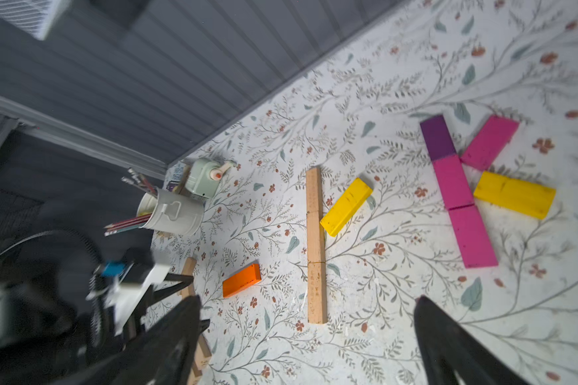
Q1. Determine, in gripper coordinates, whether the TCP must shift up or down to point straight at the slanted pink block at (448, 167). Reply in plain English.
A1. For pointing at the slanted pink block at (448, 167), the required vertical shift in the gripper's frame is down.

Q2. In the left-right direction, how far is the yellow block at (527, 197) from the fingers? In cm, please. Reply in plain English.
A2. Relative to the jaws, the side-to-side position of the yellow block at (527, 197) is 22.2 cm right.

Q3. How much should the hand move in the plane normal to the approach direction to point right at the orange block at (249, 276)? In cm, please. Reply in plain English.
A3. Aligning the claw with the orange block at (249, 276) in the end effector's frame takes 11.2 cm left and 23.9 cm down.

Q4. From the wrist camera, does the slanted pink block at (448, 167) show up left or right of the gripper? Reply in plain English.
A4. In this image, the slanted pink block at (448, 167) sits on the gripper's right.

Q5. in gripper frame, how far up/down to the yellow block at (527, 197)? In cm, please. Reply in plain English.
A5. For the arm to point straight at the yellow block at (527, 197), its up/down shift in gripper coordinates is 2.7 cm down.

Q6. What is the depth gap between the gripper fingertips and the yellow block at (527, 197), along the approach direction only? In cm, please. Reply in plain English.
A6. The along-axis distance from the fingertips to the yellow block at (527, 197) works out to 13.6 cm.

